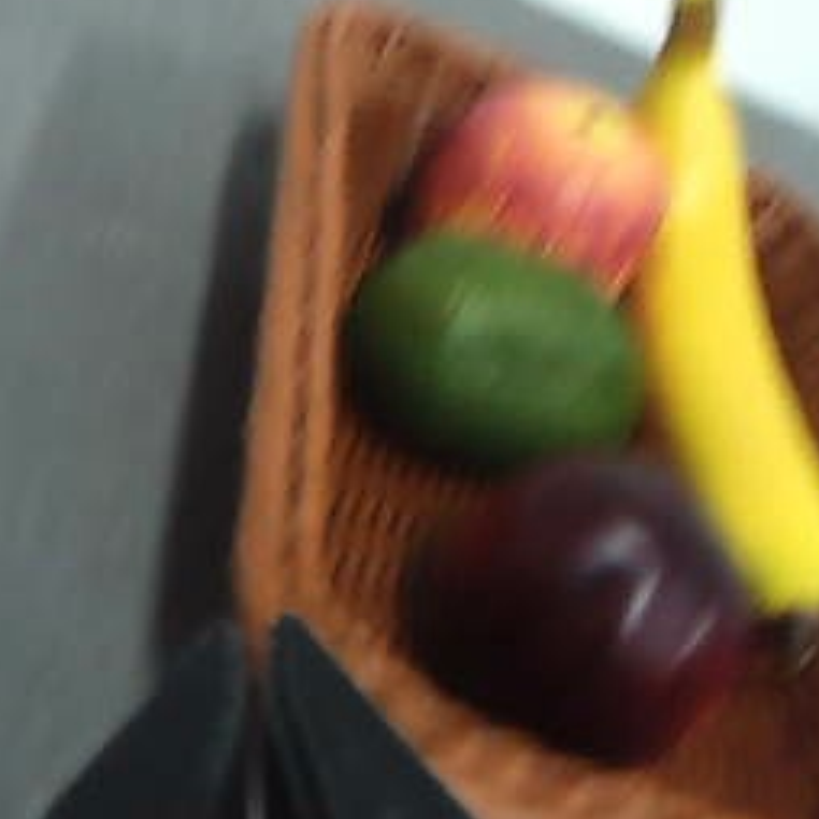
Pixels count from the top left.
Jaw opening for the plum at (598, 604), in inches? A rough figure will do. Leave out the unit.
2
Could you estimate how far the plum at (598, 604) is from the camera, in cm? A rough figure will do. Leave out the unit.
28
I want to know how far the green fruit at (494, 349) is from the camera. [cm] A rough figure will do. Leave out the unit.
35
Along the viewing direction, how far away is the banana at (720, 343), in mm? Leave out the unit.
403
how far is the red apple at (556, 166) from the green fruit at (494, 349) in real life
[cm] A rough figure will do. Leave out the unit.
7
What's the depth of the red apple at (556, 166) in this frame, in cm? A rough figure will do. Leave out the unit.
40
